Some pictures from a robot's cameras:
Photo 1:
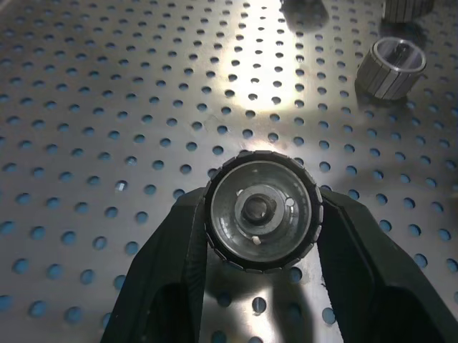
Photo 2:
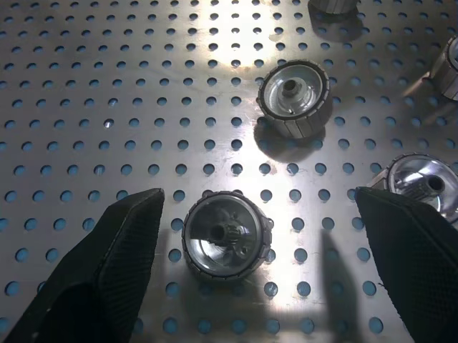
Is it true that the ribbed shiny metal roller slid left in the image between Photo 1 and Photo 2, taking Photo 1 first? yes
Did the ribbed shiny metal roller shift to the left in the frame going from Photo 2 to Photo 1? no
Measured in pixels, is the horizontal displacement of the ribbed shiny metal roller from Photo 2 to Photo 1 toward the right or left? right
